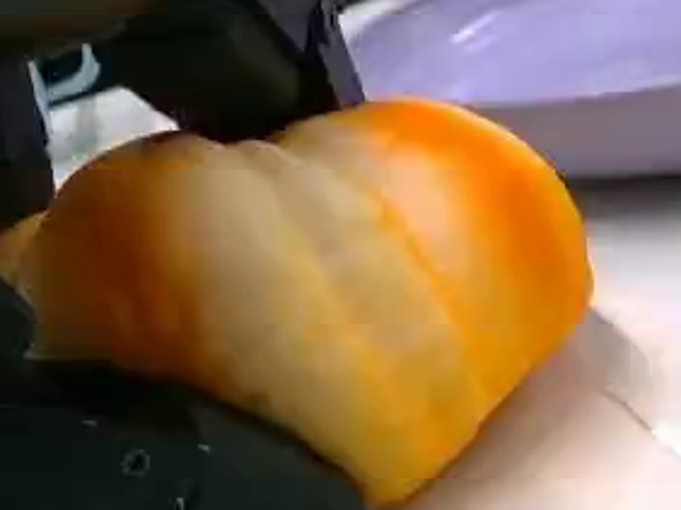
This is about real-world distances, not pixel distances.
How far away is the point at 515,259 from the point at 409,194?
1.8 centimetres

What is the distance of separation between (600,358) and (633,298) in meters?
0.019

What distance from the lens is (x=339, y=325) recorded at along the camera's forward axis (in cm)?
11.5

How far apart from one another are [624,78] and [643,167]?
0.084 metres

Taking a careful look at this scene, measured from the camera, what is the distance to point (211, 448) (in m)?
0.099

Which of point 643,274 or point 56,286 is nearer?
point 56,286

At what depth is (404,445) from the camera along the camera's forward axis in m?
0.120

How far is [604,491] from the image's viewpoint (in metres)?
0.128

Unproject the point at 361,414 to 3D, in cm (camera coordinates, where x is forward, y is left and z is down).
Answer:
(11.6, -0.2, 1.9)

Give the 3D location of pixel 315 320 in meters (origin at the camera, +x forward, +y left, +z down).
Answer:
(0.113, 0.003, 0.008)

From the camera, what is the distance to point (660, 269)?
179 mm

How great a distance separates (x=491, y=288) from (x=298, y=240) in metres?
0.029

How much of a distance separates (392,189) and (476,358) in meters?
0.025

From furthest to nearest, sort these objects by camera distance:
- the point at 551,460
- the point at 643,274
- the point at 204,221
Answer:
the point at 643,274 > the point at 551,460 > the point at 204,221

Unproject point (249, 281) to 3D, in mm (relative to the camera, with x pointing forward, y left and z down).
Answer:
(111, 11, 3)

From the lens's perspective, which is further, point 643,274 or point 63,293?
point 643,274

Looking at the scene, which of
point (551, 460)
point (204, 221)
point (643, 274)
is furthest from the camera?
point (643, 274)

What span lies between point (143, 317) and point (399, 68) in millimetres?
184

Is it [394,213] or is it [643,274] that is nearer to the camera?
[394,213]

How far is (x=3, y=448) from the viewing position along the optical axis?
0.287ft

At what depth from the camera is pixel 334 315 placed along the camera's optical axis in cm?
11.5

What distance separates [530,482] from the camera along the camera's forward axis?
0.438ft

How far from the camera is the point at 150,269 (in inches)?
4.38
